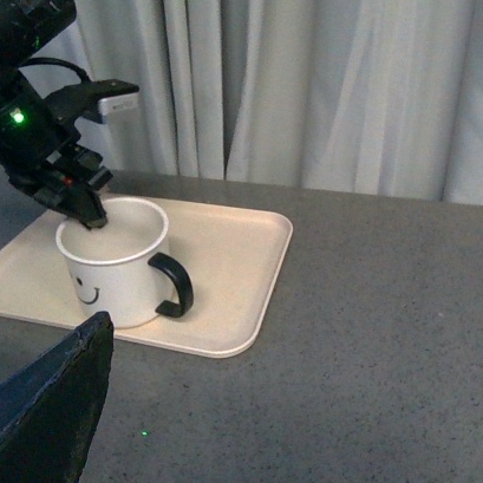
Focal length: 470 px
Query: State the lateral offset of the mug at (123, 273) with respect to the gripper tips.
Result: left by 5.1 in
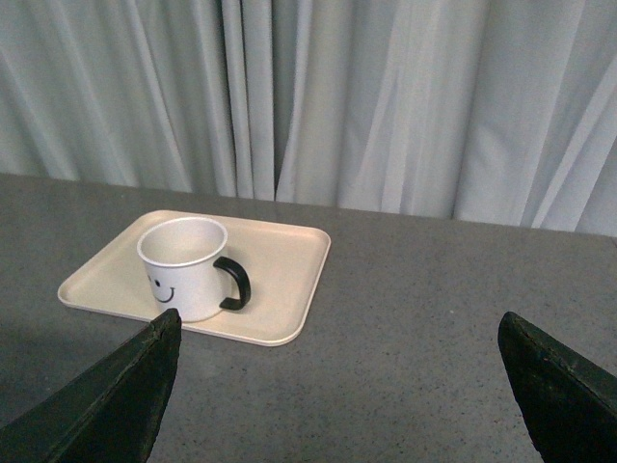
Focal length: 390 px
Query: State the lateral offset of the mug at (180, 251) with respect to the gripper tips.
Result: left by 6.3 in
